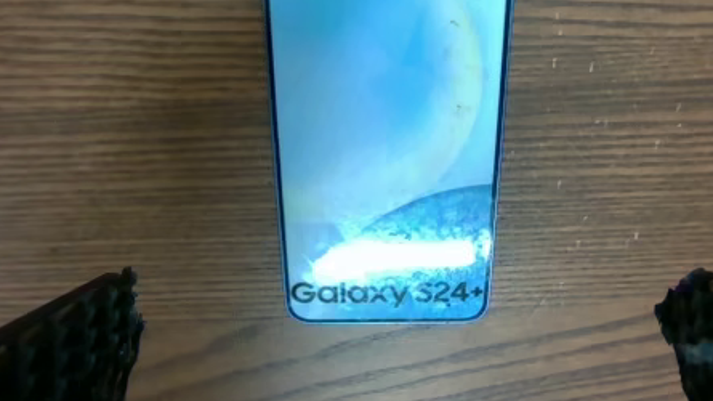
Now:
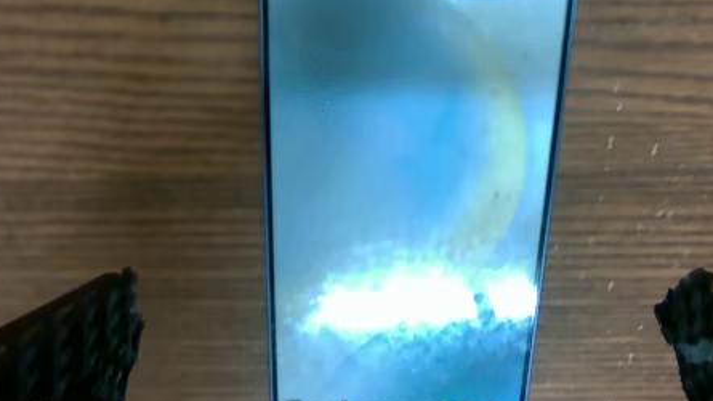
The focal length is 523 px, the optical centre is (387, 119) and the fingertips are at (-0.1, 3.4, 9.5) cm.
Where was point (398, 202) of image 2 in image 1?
[380, 118]
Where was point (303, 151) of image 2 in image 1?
[300, 77]
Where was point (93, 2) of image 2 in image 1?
out of view
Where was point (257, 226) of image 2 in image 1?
[265, 142]
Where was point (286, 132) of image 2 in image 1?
[285, 61]
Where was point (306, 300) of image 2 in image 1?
[309, 202]
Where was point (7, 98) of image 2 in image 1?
[57, 40]
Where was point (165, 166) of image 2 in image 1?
[189, 92]
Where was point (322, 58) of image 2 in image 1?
out of view
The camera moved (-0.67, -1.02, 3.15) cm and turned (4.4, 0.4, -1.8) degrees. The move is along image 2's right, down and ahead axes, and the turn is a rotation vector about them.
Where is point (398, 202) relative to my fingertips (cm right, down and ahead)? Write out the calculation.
In image 1: (380, 118)
Lens distortion: small
Corrected for the turn = (380, 118) rotated by (-4.4, -0.4, 1.8) degrees = (376, 158)
Disparity in y = 158 - 202 = -44 px
Pixels from centre = 158 - 119 = 39 px
Depth = (focal length * move down - pixels from centre * move ahead) / disparity = (523 * (-1.02) - 39 * 3.15) / (-44) = (-533.46 - 122.85) / (-44) = -656.31 / (-44) = 14.9 cm
Right of the camera = (x - centre x) * depth / focal length = (398 - 387) * 14.9 / 523 = 0.3 cm
Down from the camera = (y - centre y) * depth / focal length = (202 - 119) * 14.9 / 523 = 2.4 cm
From the fingertips = (right, down, depth) - fingertips = (0.3, 2.4, 14.9) - (-0.1, 3.4, 9.5) = (0.4, -1.0, 5.4) cm
Between the fingers? no
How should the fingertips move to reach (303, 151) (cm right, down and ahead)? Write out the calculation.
In image 1: (300, 77)
Lens distortion: small
Corrected for the turn = (300, 77) rotated by (-4.4, -0.4, 1.8) degrees = (297, 114)
Disparity in y = 114 - 151 = -37 px
Pixels from centre = 114 - 119 = -5 px
Depth = (focal length * move down - pixels from centre * move ahead) / disparity = (523 * (-1.02) - (-5) * 3.15) / (-37) = (-533.46 - (-15.75)) / (-37) = -517.71 / (-37) = 14.0 cm
Right of the camera = (x - centre x) * depth / focal length = (303 - 387) * 14.0 / 523 = -2.2 cm
Down from the camera = (y - centre y) * depth / focal length = (151 - 119) * 14.0 / 523 = 0.9 cm
From the fingertips = (right, down, depth) - fingertips = (-2.2, 0.9, 14.0) - (-0.1, 3.4, 9.5) = (-2.1, -2.5, 4.5) cm
Between the fingers? no
